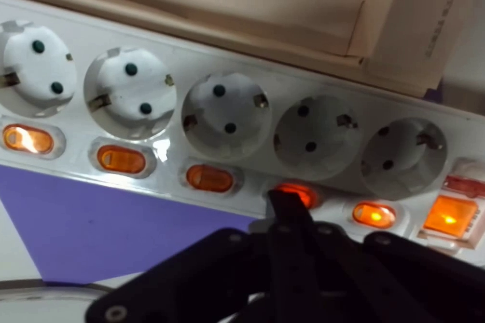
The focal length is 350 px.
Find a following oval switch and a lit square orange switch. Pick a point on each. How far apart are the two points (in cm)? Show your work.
Following oval switch: pixel (303, 194), depth ≈ 17.0 cm
Lit square orange switch: pixel (450, 216), depth ≈ 17.7 cm
Gap in the image plane ≈ 7.6 cm
Depth gap = 17.7 − 17.0 = 0.7 cm
Distance = √(gap in the image plane² + depth gap²) = √(7.6² + 0.7²) = 7.6 cm
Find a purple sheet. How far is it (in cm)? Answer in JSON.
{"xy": [113, 231], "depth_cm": 22.1}
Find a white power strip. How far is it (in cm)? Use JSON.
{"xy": [174, 156], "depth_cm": 16.5}
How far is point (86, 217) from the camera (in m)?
0.217
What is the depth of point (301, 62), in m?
0.163
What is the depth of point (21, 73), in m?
0.156
